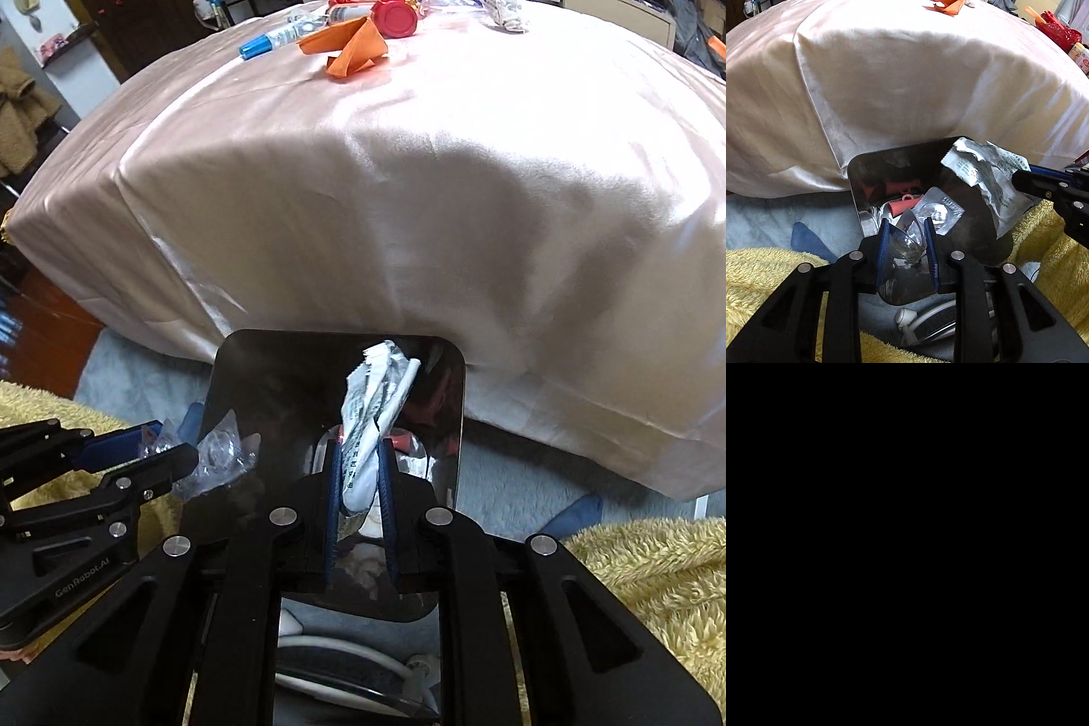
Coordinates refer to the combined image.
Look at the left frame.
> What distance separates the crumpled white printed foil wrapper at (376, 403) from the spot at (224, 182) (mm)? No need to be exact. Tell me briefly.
Close to 129 mm.
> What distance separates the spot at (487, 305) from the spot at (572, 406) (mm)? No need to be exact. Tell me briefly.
Close to 129 mm.
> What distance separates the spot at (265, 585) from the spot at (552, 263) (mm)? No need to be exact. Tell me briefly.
Close to 147 mm.
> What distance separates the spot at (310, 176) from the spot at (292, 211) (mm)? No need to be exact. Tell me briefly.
Close to 24 mm.
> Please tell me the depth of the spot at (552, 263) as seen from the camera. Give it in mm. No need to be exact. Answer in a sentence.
The camera is 124 mm from the spot at (552, 263).
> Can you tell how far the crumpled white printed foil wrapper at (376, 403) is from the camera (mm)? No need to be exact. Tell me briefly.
Depth: 155 mm.
